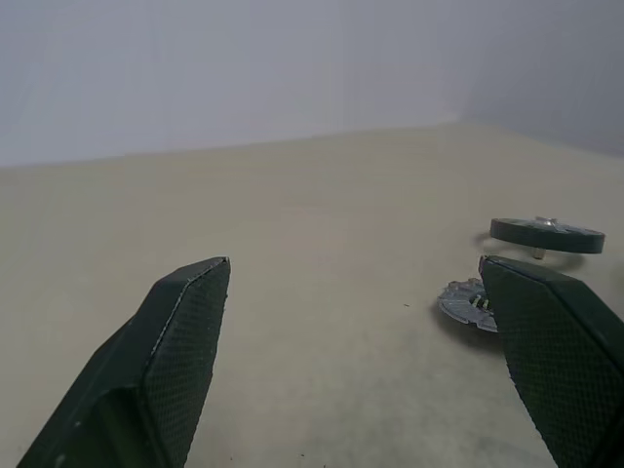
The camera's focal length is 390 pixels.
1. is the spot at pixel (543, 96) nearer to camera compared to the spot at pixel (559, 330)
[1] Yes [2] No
[2] No
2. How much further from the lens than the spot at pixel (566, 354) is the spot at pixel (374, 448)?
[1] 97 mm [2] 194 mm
[1] 97 mm
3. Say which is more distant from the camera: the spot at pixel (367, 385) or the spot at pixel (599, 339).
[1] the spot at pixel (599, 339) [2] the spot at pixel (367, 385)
[2] the spot at pixel (367, 385)
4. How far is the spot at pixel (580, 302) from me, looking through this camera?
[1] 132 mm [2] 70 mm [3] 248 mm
[2] 70 mm
